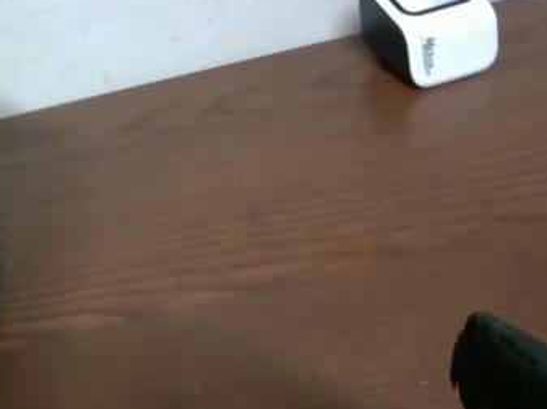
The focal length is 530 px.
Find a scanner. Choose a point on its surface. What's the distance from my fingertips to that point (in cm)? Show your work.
Where the fingertips would meet: pixel (192, 341), depth ~ 9.5 cm
Scanner: pixel (427, 21), depth ~ 45.1 cm
Ahead = object depth - fingertip depth = 45.1 - 9.5 = 35.6 cm
Right of the fingertips ~ 19.9 cm
Down from the fingertips ~ -14.8 cm
Total distance = sqrt(ahead**2 + right**2 + down**2) = sqrt(35.6**2 + 19.9**2 + (-14.8)**2) = 43.4 cm
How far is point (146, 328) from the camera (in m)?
0.31
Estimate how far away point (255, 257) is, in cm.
34.3
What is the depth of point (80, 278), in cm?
35.9
